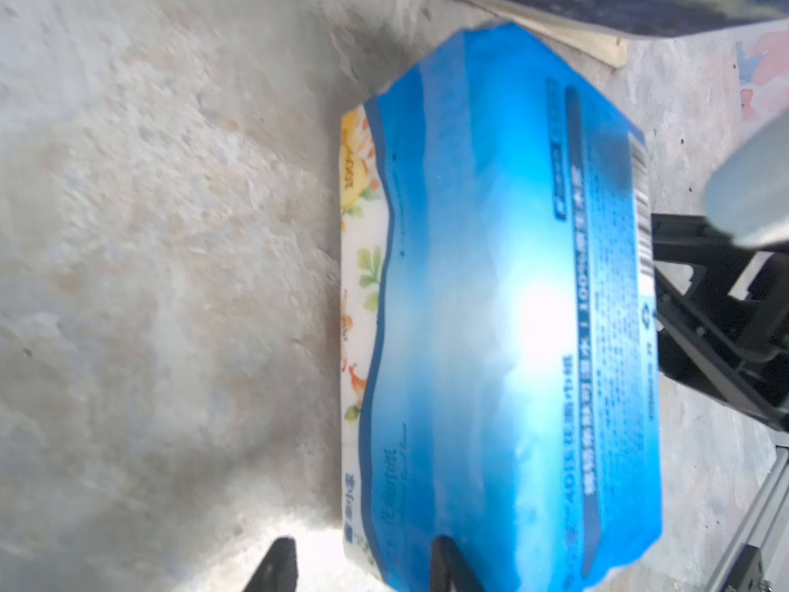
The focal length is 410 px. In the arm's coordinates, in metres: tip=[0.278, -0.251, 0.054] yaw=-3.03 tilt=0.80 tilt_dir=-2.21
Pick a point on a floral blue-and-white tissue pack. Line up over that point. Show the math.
Floral blue-and-white tissue pack: at (502, 365)
Going straight down, the gripper lands at: (290, 502)
Gap right in the image ≈ 0.022 m
Gap up in the image ≈ 0.040 m
Image right, in the arm's axes = (cos(yaw), sin(yaw)) = (cos(-3.03), sin(-3.03)) = (-0.994, -0.111)
Image up, in the arm's axes = (-sin(yaw), cos(yaw)) = (0.111, -0.994)
Move = gap right × image right + gap up × image up = 0.022 × (-0.994, -0.111) + 0.040 × (0.111, -0.994) = (-0.017, -0.042) m
Target = tip + move = (0.278, -0.251) + (-0.017, -0.042) = (0.261, -0.293) m
Distance to move = √((-0.017)² + (-0.042)²) = 0.045 m
Lined up to begin with (within 0.02 m)? 0.045 ≥ 0.02, so no
